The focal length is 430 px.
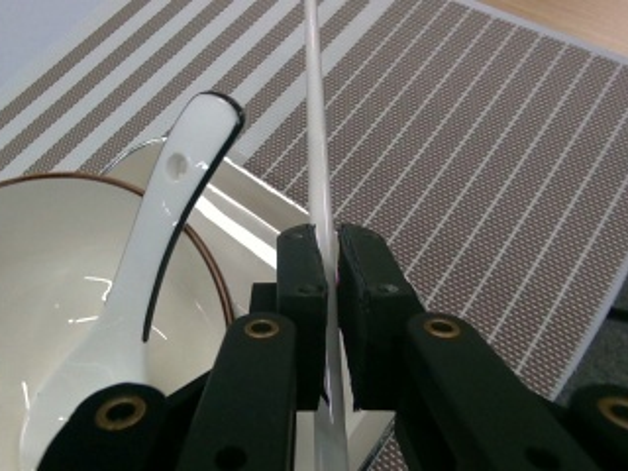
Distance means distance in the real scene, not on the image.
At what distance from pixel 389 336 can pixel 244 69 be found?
18.6cm

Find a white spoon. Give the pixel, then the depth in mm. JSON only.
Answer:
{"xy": [156, 248], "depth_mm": 108}

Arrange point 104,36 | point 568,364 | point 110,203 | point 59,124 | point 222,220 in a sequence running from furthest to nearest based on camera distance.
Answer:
1. point 104,36
2. point 59,124
3. point 222,220
4. point 568,364
5. point 110,203

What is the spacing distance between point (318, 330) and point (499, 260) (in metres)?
0.119

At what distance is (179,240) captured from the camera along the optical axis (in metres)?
0.115

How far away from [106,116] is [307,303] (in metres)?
0.189

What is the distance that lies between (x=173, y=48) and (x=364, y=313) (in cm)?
21.4

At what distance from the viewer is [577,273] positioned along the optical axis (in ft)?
0.555

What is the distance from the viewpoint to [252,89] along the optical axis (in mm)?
217

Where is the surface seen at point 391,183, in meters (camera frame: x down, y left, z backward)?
(-0.023, -0.034, -0.190)

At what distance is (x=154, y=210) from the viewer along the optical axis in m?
0.106

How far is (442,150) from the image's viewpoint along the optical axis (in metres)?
0.195

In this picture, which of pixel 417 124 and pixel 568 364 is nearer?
pixel 568 364

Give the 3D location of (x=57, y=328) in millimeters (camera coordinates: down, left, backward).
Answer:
(32, 89, -142)

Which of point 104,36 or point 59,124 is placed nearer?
point 59,124

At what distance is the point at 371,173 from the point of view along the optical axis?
0.192m

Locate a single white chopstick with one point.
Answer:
(318, 148)

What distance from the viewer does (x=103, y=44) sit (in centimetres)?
23.8

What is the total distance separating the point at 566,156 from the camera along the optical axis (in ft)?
0.625
